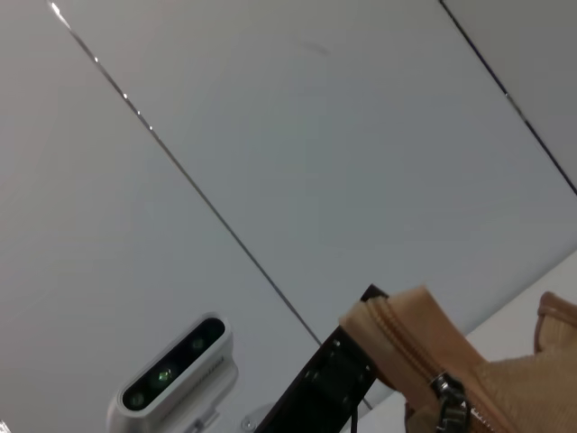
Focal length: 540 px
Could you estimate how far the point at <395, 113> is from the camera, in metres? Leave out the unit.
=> 0.706
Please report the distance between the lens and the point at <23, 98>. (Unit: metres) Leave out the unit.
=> 0.673
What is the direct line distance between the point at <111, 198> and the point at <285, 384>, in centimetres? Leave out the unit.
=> 32.8
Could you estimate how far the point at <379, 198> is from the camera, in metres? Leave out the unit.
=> 0.711
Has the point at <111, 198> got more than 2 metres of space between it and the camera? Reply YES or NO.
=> NO
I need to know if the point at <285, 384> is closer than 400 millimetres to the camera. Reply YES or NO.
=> NO
